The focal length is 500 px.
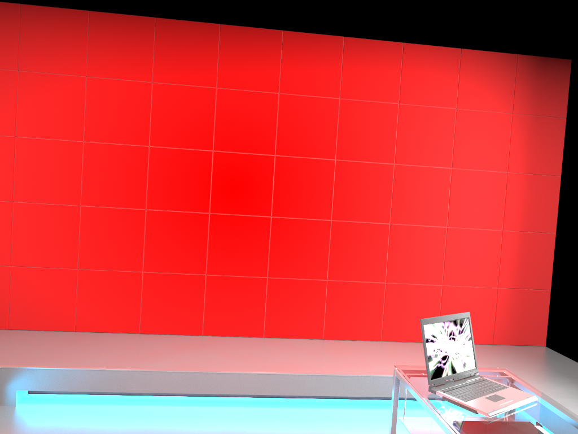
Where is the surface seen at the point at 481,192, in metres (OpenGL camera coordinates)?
(1.64, 0.21, -4.27)

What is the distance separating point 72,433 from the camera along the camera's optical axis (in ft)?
9.42

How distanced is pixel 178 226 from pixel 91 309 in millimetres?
952

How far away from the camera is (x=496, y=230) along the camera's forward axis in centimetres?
431

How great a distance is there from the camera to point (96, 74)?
388 centimetres

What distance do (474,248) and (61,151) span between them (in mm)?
3468

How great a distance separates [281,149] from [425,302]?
70.0 inches

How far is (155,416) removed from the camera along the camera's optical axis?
315 centimetres

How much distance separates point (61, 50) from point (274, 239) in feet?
7.23

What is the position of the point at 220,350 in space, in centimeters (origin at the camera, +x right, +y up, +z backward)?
(-51, -100, -375)

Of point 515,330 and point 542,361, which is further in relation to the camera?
point 515,330

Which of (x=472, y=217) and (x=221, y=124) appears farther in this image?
(x=472, y=217)

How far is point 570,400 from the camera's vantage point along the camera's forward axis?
3.19 metres

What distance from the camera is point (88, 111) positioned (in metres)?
3.88

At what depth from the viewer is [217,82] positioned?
13.1 feet

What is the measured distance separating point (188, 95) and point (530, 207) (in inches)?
120

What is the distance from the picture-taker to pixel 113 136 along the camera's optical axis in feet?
12.8

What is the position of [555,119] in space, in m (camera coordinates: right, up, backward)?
(2.29, 0.84, -4.31)

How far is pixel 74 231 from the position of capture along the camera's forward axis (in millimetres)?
3919

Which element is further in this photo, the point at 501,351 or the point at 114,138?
the point at 501,351

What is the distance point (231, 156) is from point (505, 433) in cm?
289
